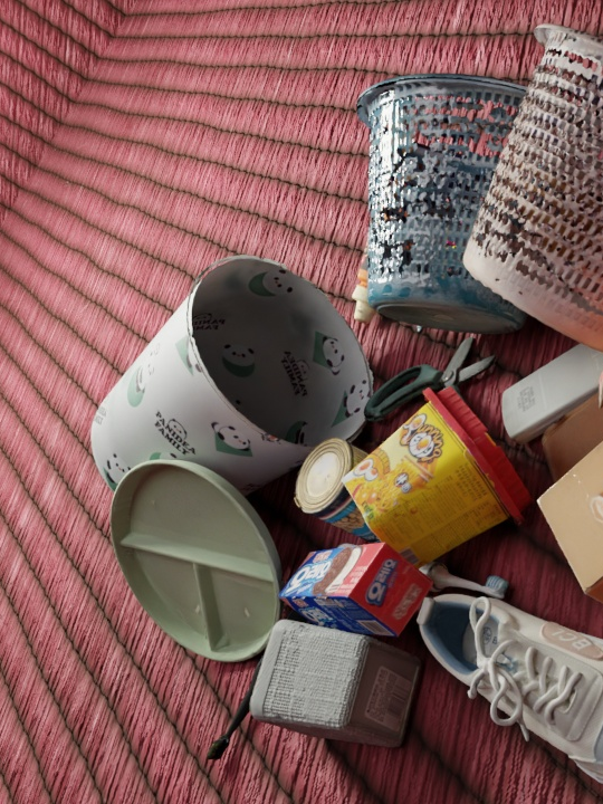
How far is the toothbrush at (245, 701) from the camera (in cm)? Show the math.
Opposite edges: (297, 615), (208, 761)
Actual size across the line of sight ≈ 16.9 cm
Size in pixels = sqrt((297 - 208)^2 + (761 - 615)^2) = 171 px
Focal length ≈ 1020 px
Depth = focal length * actual size / size in pixels = 1020 * 16.9 / 171 = 100.8 cm
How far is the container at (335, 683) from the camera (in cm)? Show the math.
Opposite edges: (259, 668), (413, 701)
Actual size across the line of sight ≈ 13.6 cm
Size in pixels = sqrt((413 - 259)^2 + (701 - 668)^2) = 157 px
Depth = focal length * actual size / size in pixels = 1020 * 13.6 / 157 = 88.4 cm
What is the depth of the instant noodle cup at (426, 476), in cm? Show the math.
Opposite edges: (424, 389), (521, 520)
Actual size across the line of sight ≈ 13.8 cm
Size in pixels = sqrt((521 - 424)^2 + (520 - 389)^2) = 163 px
Depth = focal length * actual size / size in pixels = 1020 * 13.8 / 163 = 86.4 cm
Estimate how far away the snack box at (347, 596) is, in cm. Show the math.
Opposite edges: (280, 591), (430, 591)
Actual size across the line of sight ≈ 13.0 cm
Size in pixels = 430 - 280 = 150 px
Depth = focal length * actual size / size in pixels = 1020 * 13.0 / 150 = 88.4 cm
